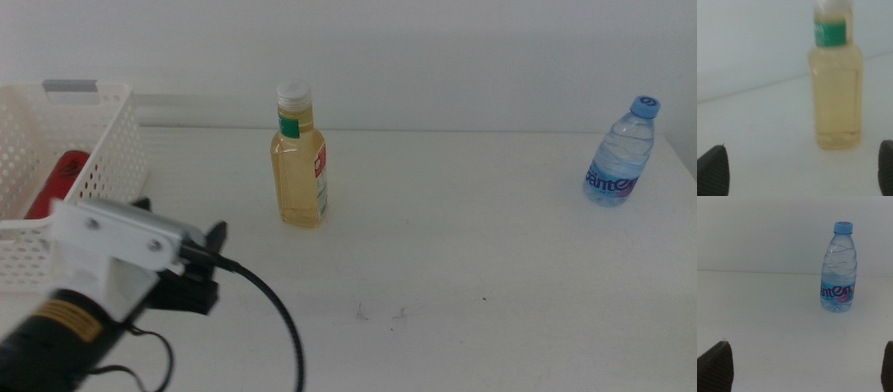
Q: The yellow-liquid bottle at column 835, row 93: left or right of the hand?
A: Right.
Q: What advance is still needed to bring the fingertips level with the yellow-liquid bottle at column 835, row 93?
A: 16.6 cm.
